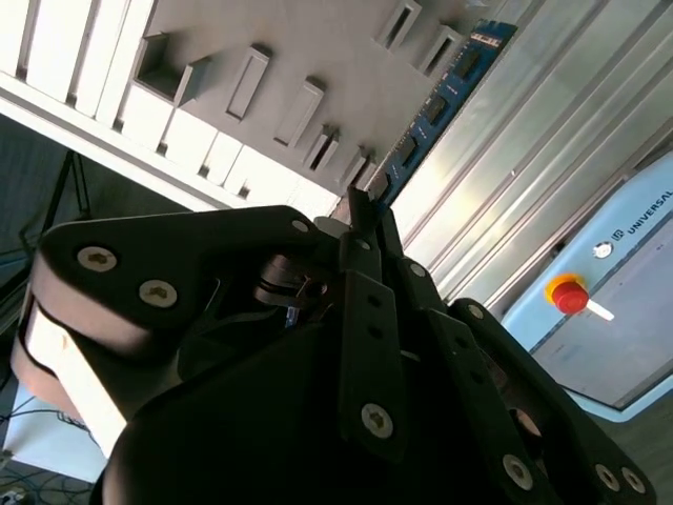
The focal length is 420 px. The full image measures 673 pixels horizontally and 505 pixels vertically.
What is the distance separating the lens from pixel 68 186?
116.2 centimetres

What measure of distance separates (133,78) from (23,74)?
12.0 centimetres

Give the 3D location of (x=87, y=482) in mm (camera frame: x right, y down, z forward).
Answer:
(-1153, 1087, 1920)

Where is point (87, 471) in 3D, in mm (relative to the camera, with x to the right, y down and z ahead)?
(-1103, 993, 1836)

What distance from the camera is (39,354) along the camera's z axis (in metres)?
0.082

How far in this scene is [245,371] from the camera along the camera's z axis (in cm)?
7.1

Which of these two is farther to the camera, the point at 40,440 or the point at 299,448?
the point at 40,440

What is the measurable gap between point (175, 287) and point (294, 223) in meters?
0.046

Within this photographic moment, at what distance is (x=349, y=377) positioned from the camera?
0.072 metres

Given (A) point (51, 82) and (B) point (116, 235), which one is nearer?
(B) point (116, 235)

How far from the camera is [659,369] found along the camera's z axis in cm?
45.6

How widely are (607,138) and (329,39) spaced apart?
0.247m

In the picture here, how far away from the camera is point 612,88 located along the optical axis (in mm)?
330

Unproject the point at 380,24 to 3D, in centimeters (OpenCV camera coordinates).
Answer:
(3.3, -16.4, 30.3)

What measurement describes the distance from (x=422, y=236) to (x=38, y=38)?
1.172 feet

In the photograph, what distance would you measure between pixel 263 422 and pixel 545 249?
40.6 cm

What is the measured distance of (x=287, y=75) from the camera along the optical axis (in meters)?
0.322

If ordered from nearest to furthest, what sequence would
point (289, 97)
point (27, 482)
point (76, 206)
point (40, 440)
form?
point (289, 97), point (76, 206), point (40, 440), point (27, 482)

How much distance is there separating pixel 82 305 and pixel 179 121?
317mm

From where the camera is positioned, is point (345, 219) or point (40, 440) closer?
point (345, 219)

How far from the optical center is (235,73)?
32.2cm

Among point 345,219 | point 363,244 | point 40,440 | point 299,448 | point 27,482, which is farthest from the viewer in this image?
point 27,482

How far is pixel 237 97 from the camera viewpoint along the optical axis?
0.324 meters
